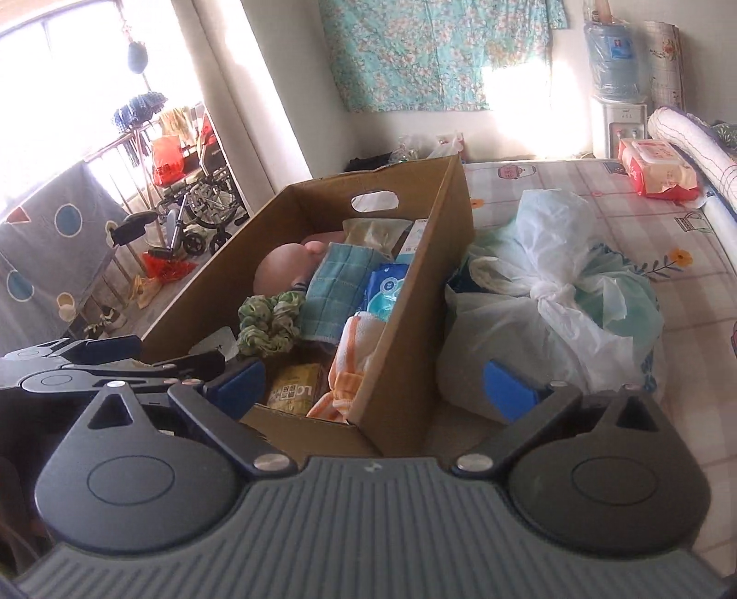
what depth is the point at (197,259) at
Reply in plain English.
Roughly 2289mm.
what depth is the point at (427,201) at
Reply in plain English.
Roughly 532mm.
what depth is the point at (362,268) at
Reply in plain English.
Roughly 454mm.
what depth is the point at (442,229) at
Reply in plain English.
Roughly 354mm.
what depth is the point at (393,247) at
Reply in plain English.
Roughly 510mm.
